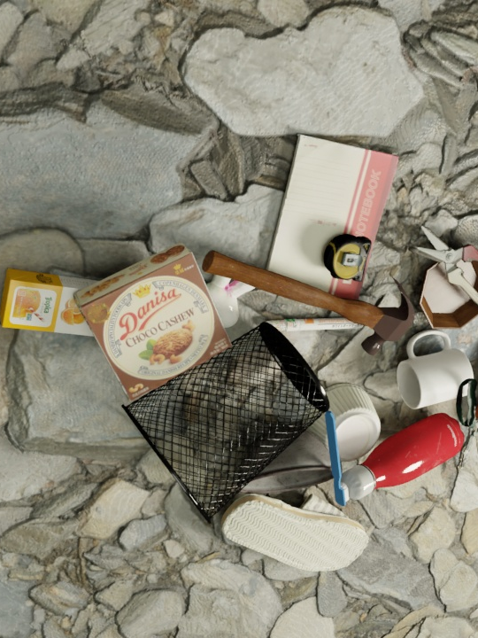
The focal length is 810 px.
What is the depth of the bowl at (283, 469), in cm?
114.7
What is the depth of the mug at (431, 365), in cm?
122.2
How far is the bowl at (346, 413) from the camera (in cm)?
119.6
